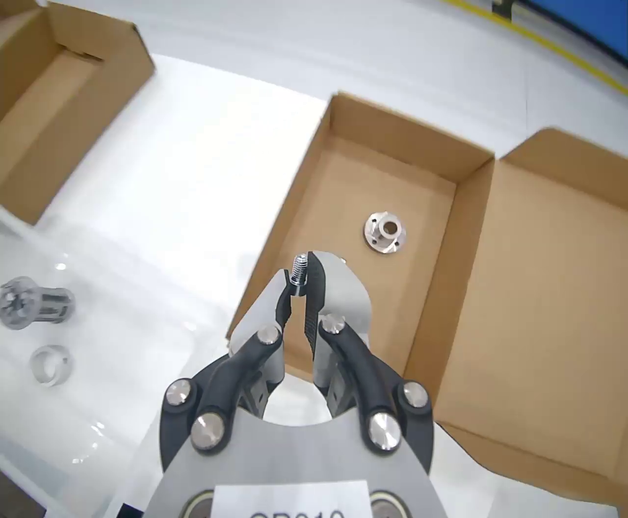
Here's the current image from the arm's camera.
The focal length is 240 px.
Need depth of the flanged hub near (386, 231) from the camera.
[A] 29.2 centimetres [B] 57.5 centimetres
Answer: [A] 29.2 centimetres
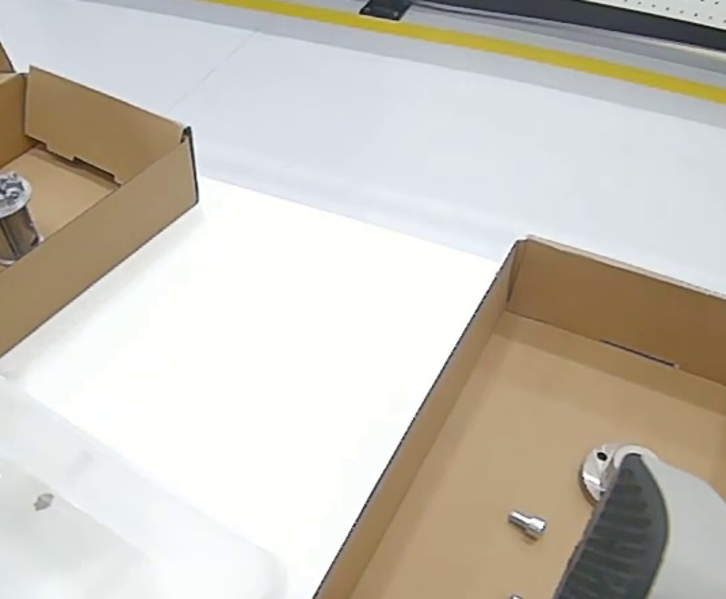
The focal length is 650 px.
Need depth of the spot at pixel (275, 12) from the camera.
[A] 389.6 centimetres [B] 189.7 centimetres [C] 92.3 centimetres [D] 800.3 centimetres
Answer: [B] 189.7 centimetres
